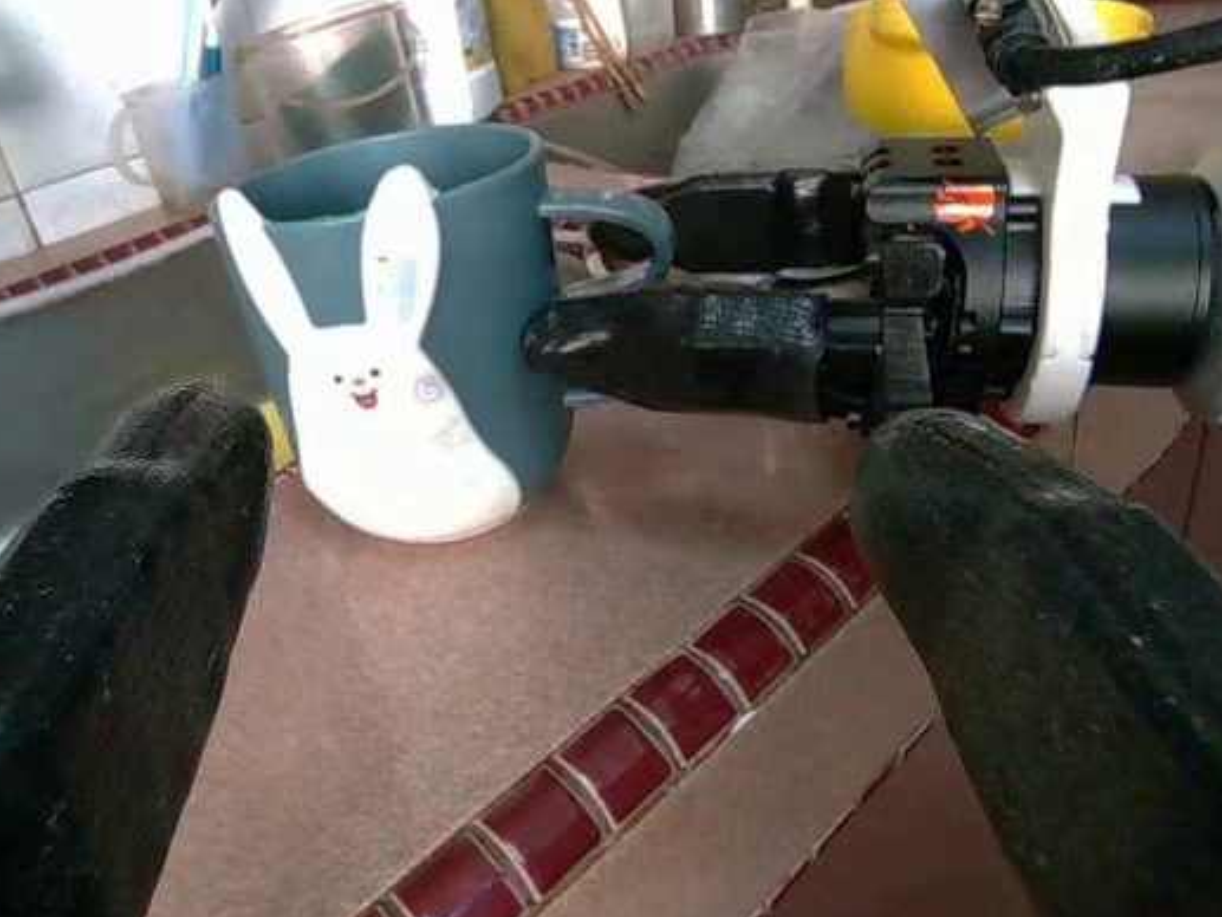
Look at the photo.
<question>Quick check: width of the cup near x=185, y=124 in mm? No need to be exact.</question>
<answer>88</answer>
